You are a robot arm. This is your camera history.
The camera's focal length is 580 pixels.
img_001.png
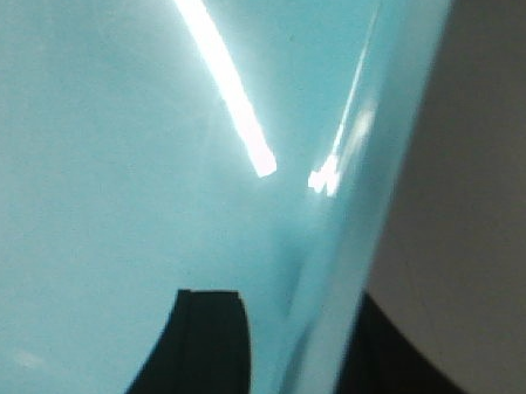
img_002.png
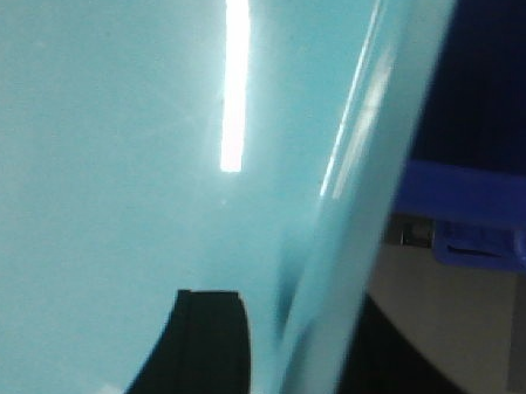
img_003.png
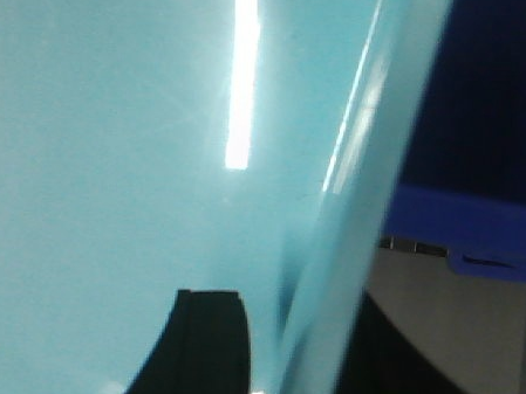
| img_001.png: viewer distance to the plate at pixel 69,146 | 17.9 cm. |
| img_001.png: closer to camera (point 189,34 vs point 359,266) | Point 359,266. |
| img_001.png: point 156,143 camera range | 17.8 cm. |
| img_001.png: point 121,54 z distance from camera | 17.6 cm. |
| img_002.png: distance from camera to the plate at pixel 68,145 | 18.1 cm. |
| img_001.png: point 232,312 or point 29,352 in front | Point 232,312. |
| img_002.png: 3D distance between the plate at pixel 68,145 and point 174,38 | 4.7 cm. |
